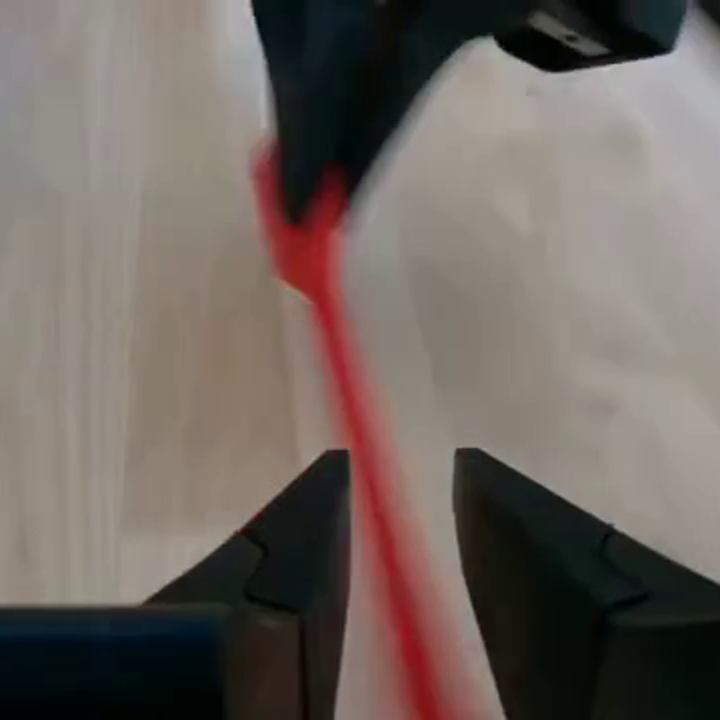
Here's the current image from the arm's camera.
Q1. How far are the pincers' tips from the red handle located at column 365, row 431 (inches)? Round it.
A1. 3 inches

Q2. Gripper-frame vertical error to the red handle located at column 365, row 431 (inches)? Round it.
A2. down: 1 inch

